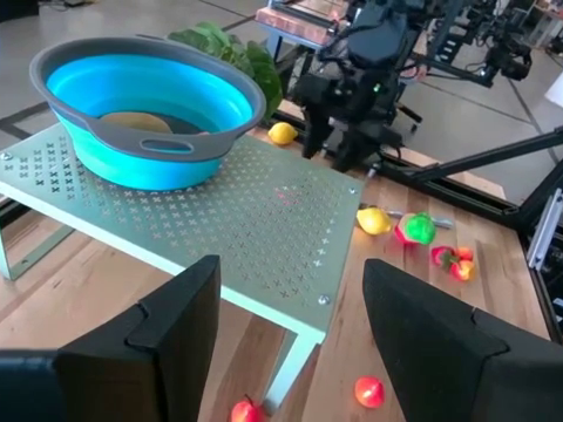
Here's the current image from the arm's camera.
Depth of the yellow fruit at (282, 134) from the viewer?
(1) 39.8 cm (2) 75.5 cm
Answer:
(2) 75.5 cm
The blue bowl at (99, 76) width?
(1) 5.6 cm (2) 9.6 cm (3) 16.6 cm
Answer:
(3) 16.6 cm
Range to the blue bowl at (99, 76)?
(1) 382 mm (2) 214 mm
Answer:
(1) 382 mm
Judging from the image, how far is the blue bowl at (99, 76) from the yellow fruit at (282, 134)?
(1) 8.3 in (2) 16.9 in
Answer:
(2) 16.9 in
